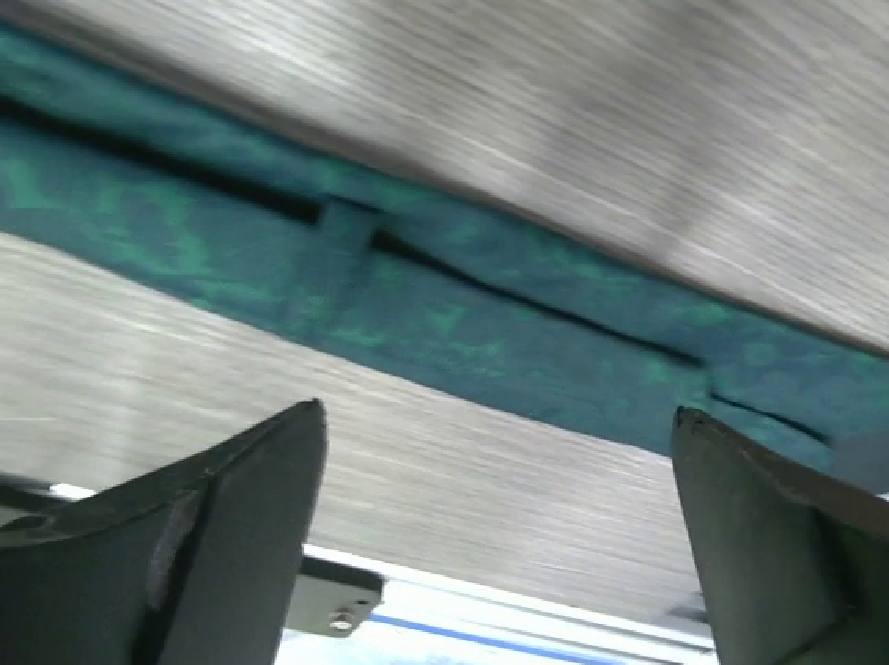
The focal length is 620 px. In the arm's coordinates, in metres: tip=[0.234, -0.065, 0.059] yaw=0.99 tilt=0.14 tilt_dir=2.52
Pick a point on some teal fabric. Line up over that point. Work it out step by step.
Teal fabric: pixel (403, 279)
Where the gripper would land: (496, 304)
Offset right in the picture: about -0.027 m
Offset up in the picture: about 0.010 m
Picture right, in the arm's axes = (cos(yaw), sin(yaw)) = (cos(0.99), sin(0.99)) = (0.549, 0.836)
Picture up, in the arm's axes = (-sin(yaw), cos(yaw)) = (-0.836, 0.549)
Move = offset right * picture right + offset up * picture up = -0.027 * (0.549, 0.836) + 0.010 * (-0.836, 0.549) = (-0.023, -0.017) m
Goal = tip + move = (0.234, -0.065) + (-0.023, -0.017) = (0.211, -0.082) m
Length of the move = sqrt((-0.023)^2 + (-0.017)^2) = 0.029 m
Already lined up (within 0.02 m)? 0.029 >= 0.02, so no
